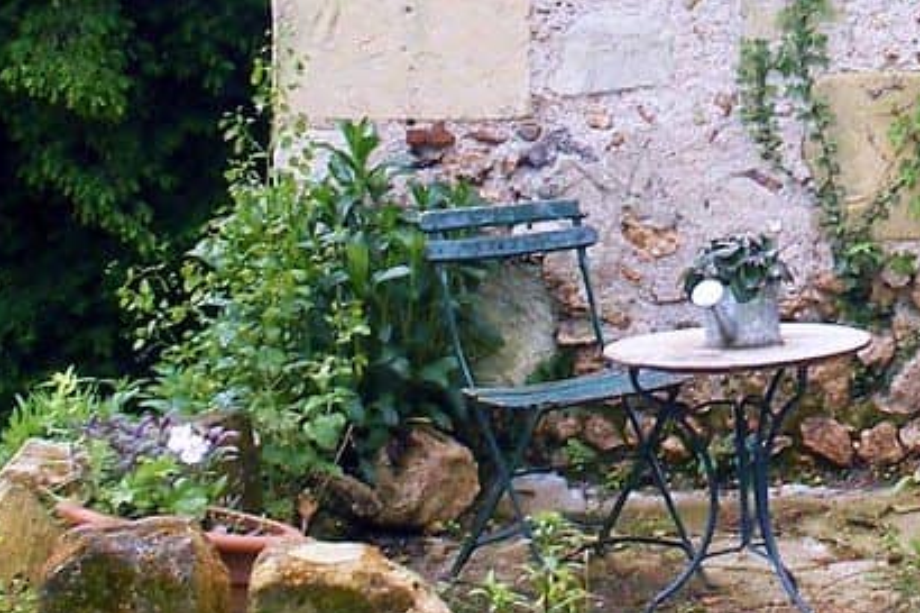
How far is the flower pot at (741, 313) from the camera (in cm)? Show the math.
Opposite edges: (692, 304), (780, 304)
Actual size ≈ 21.5 cm
Size in the image = 780 - 692 = 88 px
Focal length ≈ 2230 px
Depth = focal length · actual size / size in the image = 2230 · 21.5 / 88 = 544.8 cm
